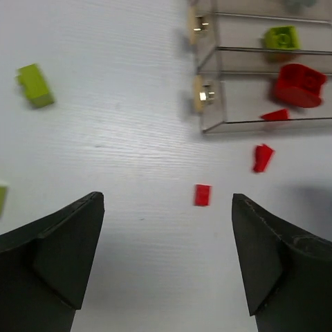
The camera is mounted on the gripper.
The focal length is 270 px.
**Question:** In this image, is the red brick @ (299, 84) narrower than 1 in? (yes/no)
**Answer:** no

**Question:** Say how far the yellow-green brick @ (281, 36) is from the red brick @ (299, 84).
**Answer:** 3.0 in

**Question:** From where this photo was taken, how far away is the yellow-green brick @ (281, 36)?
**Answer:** 13.7 in

